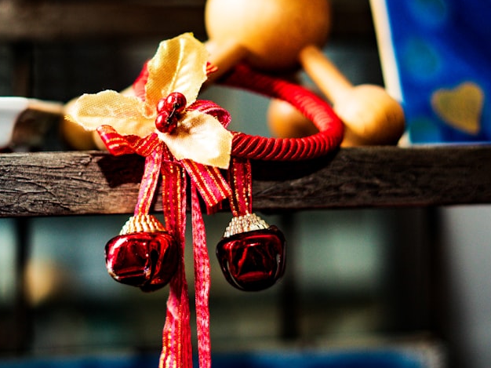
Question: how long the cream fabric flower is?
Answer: about 5.7 centimetres

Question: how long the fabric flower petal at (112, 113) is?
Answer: about 3.1 centimetres

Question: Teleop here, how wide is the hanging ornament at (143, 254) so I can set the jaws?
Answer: about 2.7 centimetres

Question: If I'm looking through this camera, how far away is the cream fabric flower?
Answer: about 38.5 centimetres

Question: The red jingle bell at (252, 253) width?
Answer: about 2.5 centimetres

